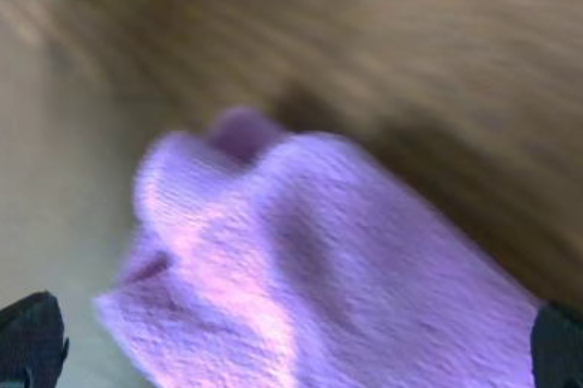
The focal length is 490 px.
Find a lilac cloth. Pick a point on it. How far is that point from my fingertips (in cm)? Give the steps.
Where the fingertips would meet: pixel (292, 336), depth ≈ 9.5 cm
Lilac cloth: pixel (309, 309), depth ≈ 13.4 cm
Forward = object depth - fingertip depth = 13.4 - 9.5 = 3.9 cm
Right of the fingertips ≈ 0.5 cm
Down from the fingertips ≈ 0.7 cm
Distance = √(forward² + right² + down²) = √(3.9² + 0.5² + 0.7²) = 4.0 cm
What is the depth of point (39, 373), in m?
0.087
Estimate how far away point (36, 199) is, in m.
0.250
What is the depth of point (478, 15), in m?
0.191
